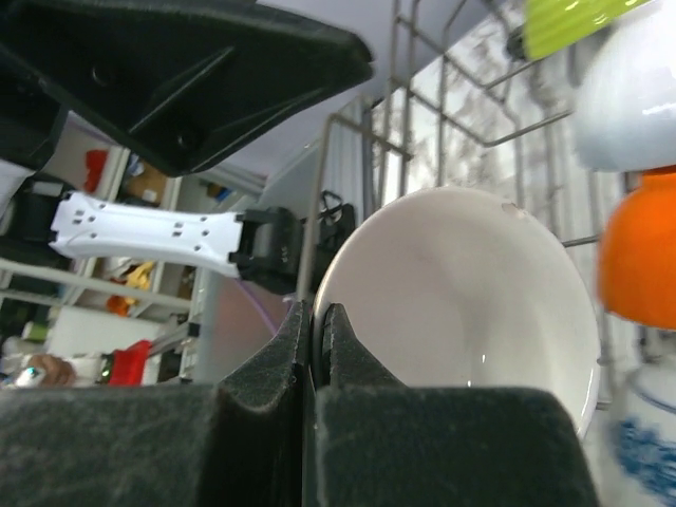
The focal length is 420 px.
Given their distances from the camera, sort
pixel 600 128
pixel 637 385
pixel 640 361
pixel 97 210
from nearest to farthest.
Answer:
pixel 637 385, pixel 600 128, pixel 640 361, pixel 97 210

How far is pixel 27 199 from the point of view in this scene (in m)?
0.424

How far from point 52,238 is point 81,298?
1.955 meters

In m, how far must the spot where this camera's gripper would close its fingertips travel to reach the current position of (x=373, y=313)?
0.020

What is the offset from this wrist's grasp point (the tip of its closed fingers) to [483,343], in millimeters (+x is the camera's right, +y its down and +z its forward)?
(68, 18, 31)

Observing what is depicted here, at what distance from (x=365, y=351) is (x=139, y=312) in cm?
231.5

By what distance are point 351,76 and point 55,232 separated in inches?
17.14

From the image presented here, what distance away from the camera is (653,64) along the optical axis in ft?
0.581

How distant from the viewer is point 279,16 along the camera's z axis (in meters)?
0.100

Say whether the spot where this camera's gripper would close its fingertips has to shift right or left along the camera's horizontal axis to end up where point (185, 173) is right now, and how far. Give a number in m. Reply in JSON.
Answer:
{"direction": "left", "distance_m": 0.049}

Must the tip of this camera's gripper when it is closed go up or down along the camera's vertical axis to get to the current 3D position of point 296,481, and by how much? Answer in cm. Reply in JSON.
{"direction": "down", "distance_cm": 1.8}

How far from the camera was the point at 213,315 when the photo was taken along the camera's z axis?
33.74 inches

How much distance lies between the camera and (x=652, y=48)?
178 millimetres

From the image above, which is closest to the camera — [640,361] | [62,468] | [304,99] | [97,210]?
[62,468]

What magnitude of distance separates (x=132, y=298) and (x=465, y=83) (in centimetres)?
208.6

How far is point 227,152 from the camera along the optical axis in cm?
13.6

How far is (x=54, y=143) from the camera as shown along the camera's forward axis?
9.58 inches

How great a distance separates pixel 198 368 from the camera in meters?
0.844

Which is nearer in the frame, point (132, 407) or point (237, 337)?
point (132, 407)

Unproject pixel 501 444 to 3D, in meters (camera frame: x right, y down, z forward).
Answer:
(0.012, 0.014, 0.030)

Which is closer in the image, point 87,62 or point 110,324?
point 87,62

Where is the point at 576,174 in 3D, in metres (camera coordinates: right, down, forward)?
(0.193, -0.067, 0.337)

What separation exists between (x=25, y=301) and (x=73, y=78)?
8.443 ft

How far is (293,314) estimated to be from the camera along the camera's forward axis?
0.127 meters

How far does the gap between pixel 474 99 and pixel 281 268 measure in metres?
0.280

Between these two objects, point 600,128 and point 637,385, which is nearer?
point 637,385

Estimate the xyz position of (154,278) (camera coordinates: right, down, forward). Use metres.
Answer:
(-0.946, 0.110, 2.090)
